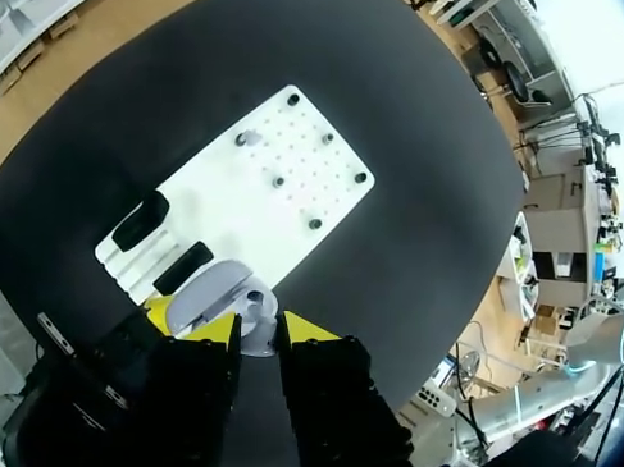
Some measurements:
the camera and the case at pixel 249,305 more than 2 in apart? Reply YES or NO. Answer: YES.
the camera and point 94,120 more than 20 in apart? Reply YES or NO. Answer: NO.
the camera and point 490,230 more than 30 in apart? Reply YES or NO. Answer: NO.
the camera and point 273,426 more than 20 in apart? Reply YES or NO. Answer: NO.
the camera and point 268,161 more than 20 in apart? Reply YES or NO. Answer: NO.
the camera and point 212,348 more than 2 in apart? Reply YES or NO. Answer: YES.
